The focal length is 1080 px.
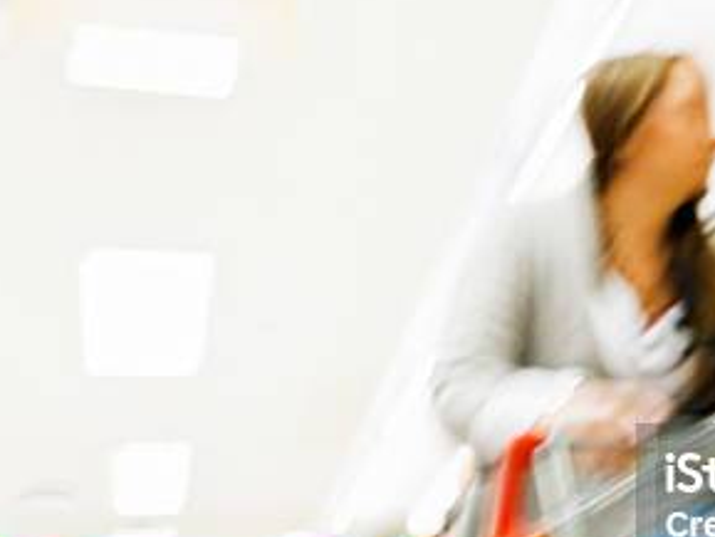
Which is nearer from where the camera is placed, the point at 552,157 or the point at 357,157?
the point at 552,157

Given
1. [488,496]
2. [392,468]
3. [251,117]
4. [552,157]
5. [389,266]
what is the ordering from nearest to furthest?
[488,496], [552,157], [251,117], [389,266], [392,468]

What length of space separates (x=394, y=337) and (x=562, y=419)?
2.83 metres

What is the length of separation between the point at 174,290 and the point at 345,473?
187cm

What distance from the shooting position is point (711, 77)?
213cm

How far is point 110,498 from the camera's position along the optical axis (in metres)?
6.14

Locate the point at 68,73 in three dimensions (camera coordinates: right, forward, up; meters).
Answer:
(-0.80, 3.18, 0.54)

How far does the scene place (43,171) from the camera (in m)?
3.53

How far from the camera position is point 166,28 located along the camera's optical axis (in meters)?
2.85

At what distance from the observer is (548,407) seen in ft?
5.15

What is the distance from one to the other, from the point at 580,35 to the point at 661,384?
1.22 m

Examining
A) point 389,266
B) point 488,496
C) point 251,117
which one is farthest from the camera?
point 389,266

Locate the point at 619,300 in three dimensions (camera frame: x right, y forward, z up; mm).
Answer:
(426, 1717, -51)

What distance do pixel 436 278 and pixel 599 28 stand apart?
5.45ft

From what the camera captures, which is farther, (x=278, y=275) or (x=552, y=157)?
(x=278, y=275)

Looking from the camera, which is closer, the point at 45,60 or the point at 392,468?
the point at 45,60

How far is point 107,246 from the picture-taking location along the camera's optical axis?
385 cm

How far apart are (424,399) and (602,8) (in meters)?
2.32

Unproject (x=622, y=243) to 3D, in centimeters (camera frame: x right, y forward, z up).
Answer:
(44, 175, 4)

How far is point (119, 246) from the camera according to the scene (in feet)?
12.6

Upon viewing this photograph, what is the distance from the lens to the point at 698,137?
1.74 m

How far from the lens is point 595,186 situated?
1875 mm

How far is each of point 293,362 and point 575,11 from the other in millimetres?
2328
